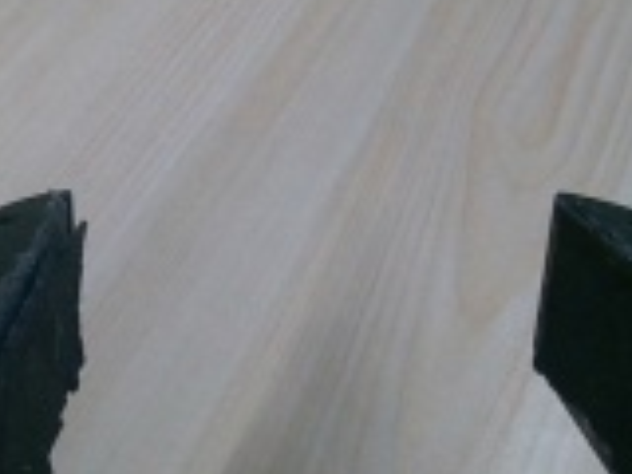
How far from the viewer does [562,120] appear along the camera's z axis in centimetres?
21.3

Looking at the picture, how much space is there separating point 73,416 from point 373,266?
0.221 ft

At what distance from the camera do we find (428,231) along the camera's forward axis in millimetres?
188

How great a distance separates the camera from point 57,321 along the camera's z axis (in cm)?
8.8

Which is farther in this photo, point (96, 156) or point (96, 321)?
point (96, 156)

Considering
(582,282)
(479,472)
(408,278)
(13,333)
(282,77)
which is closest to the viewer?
(13,333)

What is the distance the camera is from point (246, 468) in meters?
0.153

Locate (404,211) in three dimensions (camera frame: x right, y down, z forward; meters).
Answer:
(0.019, -0.006, 0.190)

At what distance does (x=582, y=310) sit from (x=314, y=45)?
0.436ft

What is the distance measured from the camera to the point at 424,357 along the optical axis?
0.560 feet

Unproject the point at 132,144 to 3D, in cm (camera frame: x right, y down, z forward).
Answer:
(-4.1, -2.1, 18.7)

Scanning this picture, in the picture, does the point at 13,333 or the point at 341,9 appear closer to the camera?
the point at 13,333

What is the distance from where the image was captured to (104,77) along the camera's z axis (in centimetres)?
19.6

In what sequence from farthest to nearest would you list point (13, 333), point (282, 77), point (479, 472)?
point (282, 77) > point (479, 472) > point (13, 333)

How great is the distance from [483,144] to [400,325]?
55 millimetres

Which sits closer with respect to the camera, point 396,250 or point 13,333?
point 13,333

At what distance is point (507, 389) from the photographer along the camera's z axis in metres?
0.170

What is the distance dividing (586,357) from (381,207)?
0.317 feet

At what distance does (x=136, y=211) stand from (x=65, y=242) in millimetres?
86

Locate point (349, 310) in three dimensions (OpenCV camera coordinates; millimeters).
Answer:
(6, 14, 174)

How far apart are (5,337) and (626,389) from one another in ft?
0.196

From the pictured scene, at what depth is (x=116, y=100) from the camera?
0.633 ft

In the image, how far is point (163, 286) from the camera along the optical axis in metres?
0.169
